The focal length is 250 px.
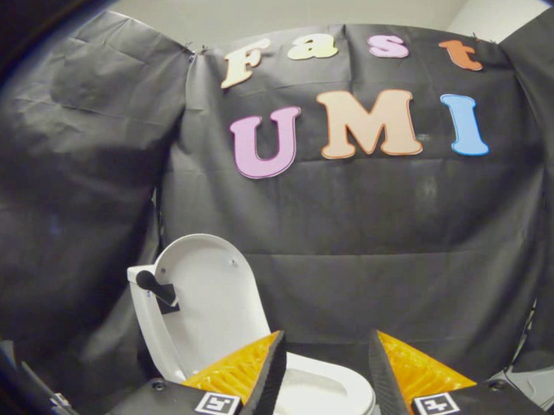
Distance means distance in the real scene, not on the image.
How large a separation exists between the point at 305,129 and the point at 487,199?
70.2 cm

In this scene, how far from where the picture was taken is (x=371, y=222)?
75.7cm

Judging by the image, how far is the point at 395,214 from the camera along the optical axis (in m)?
0.730

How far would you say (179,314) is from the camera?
520mm

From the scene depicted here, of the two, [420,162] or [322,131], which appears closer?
[420,162]

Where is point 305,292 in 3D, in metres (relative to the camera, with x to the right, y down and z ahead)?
(0.090, 0.333, 0.804)

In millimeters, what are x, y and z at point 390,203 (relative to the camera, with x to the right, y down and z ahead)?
(361, -21, 736)

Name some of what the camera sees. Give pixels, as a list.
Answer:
- toilet (309, 412)

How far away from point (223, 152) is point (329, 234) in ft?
1.869

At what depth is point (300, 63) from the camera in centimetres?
88.6

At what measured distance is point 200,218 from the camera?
96.7 cm

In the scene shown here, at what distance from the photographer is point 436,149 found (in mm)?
690

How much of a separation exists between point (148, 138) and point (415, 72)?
1.071m

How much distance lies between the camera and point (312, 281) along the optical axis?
80.1 centimetres

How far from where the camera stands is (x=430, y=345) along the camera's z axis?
0.619 meters

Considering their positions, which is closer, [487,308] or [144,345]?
[487,308]

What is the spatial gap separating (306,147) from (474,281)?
802 mm

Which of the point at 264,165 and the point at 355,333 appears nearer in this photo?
the point at 355,333
